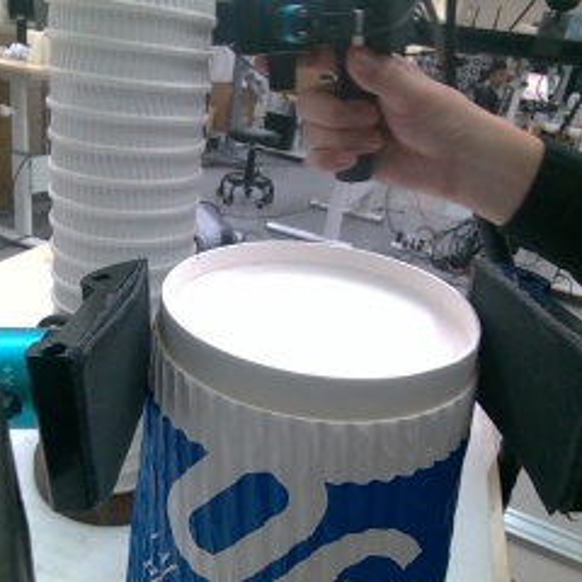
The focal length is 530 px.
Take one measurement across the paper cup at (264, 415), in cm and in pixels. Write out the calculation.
Actual size ≈ 5.3 cm
Endpoints: (148, 403), (466, 438)
Size in the image = √((466 − 148)² + (438 − 403)²) = 320 px
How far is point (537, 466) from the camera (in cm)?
7.9
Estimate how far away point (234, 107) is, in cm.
411.9
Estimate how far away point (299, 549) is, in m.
0.078
